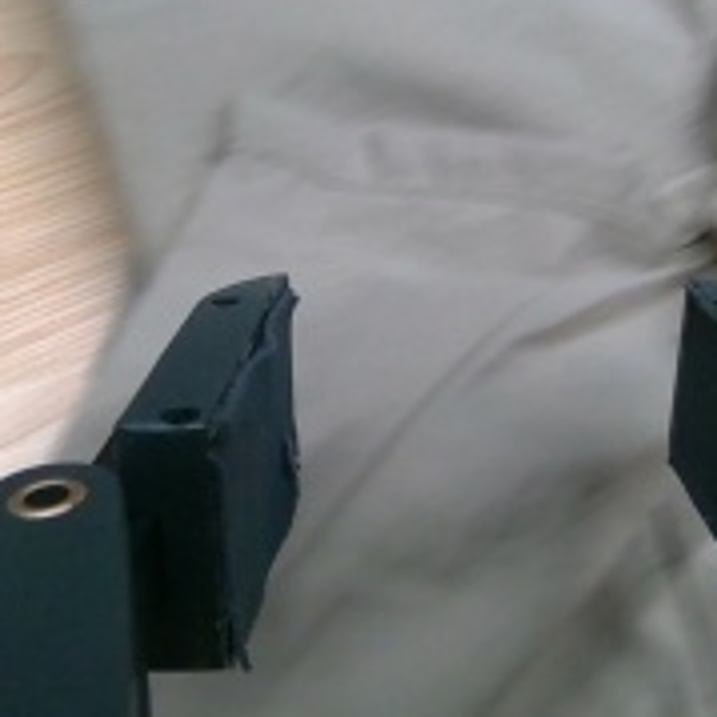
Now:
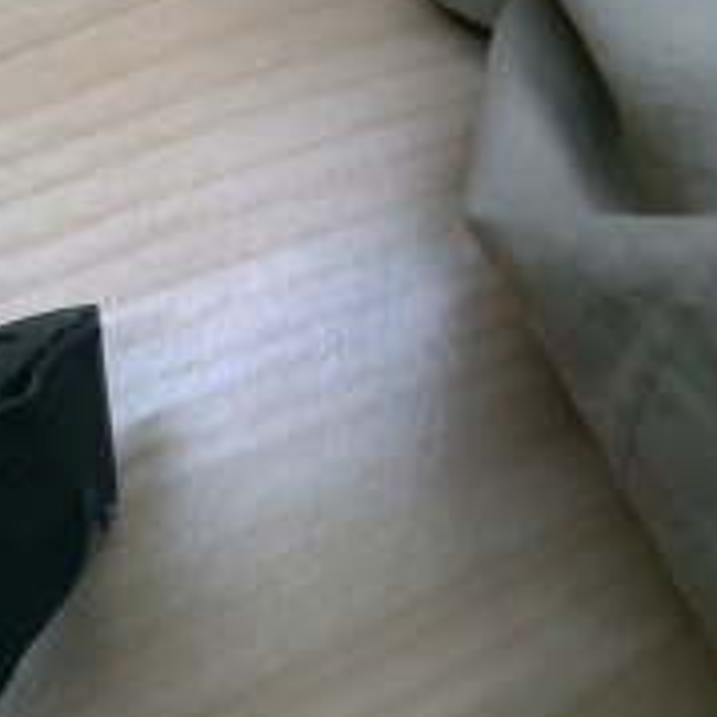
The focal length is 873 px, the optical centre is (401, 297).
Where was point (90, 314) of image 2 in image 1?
on the gripper
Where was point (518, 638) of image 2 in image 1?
out of view
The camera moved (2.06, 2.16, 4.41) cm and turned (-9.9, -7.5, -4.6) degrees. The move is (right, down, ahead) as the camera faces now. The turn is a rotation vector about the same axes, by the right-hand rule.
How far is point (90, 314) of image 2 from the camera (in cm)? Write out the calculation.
Match in image 1: it moves with the camera, so can't triangulate
Depth ≈ 8.4 cm
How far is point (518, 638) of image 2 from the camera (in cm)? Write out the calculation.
Match in image 1: out of view, so can't triangulate
Depth ≈ 9.6 cm
